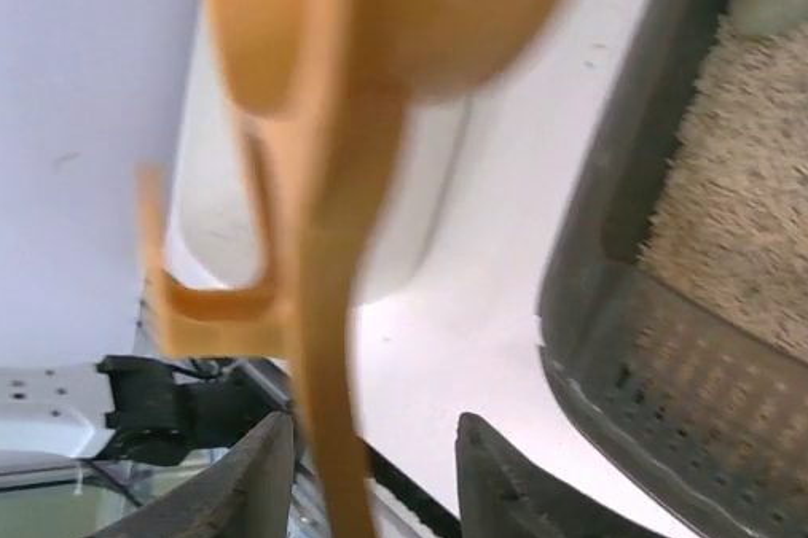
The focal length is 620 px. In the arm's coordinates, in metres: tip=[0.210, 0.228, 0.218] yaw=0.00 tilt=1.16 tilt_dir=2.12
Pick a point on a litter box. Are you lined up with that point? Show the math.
Litter box: pixel (756, 448)
Where the gripper would land, going straight down: (648, 397)
Error right in the image ≈ 0.037 m
Error up in the image ≈ -0.015 m
Image right, in the arm's axes = (cos(yaw), sin(yaw)) = (cos(0.00), sin(0.00)) = (1.000, 0.000)
Image up, in the arm's axes = (-sin(yaw), cos(yaw)) = (0.000, 1.000)
Move = error right × image right + error up × image up = 0.037 × (1.000, 0.000) + (-0.015) × (0.000, 1.000) = (0.037, -0.015) m
Target = tip + move = (0.210, 0.228) + (0.037, -0.015) = (0.247, 0.213) m
Distance to move = √(0.037² + (-0.015)²) = 0.040 m
Lined up (within 0.02 m)? 0.040 ≥ 0.02, so no
